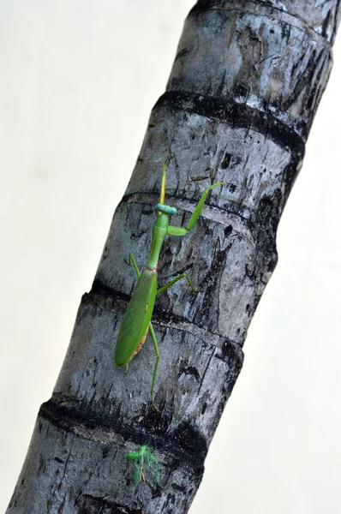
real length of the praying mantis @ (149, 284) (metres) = 0.08
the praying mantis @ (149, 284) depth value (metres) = 0.37
